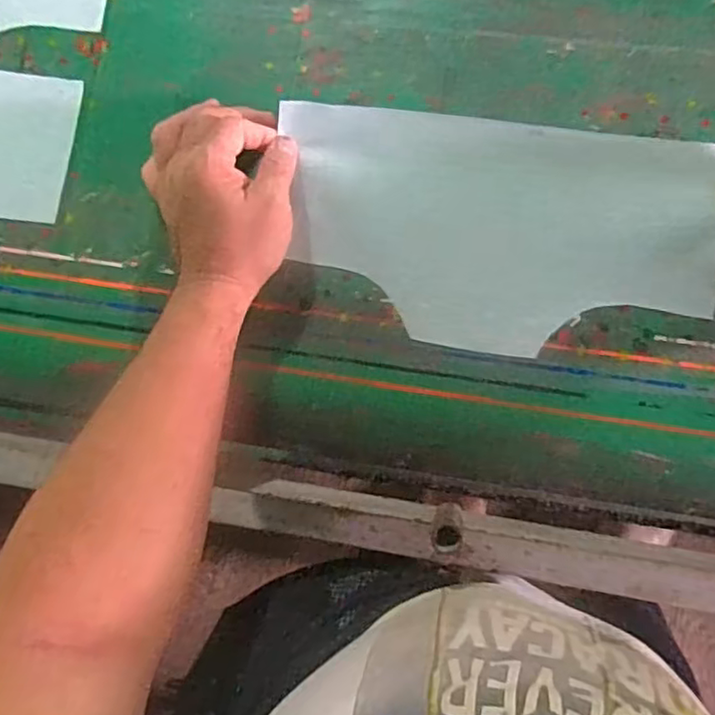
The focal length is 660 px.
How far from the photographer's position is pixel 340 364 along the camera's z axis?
1.611 ft

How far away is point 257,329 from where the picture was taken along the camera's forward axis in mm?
494

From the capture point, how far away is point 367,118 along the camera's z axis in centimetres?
46.7

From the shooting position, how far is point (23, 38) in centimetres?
55.7

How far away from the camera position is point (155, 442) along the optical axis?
0.389 meters

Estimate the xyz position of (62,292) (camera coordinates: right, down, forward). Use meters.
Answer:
(-0.233, -0.054, 0.526)

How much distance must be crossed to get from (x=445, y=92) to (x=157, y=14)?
24.9 centimetres

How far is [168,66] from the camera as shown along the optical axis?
52.8cm

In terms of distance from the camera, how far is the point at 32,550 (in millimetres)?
340

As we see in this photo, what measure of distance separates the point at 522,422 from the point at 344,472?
0.444 feet

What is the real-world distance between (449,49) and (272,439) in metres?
0.326

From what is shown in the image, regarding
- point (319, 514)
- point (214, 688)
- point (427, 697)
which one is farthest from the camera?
point (319, 514)

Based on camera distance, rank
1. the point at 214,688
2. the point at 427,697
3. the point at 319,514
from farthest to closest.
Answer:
the point at 319,514
the point at 214,688
the point at 427,697

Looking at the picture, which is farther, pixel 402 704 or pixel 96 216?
pixel 96 216

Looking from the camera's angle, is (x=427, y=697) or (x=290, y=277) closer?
(x=427, y=697)

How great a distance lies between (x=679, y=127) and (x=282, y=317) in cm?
32.6

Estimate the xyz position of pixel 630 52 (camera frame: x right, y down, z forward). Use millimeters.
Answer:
(206, -230, 475)

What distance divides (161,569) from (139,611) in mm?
23

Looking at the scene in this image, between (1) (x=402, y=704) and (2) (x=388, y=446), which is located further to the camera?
(2) (x=388, y=446)

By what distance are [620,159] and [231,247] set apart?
0.280 metres

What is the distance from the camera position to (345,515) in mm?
508

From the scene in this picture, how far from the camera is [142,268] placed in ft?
1.705

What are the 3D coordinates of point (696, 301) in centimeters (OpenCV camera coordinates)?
(24.1, -4.1, 45.7)
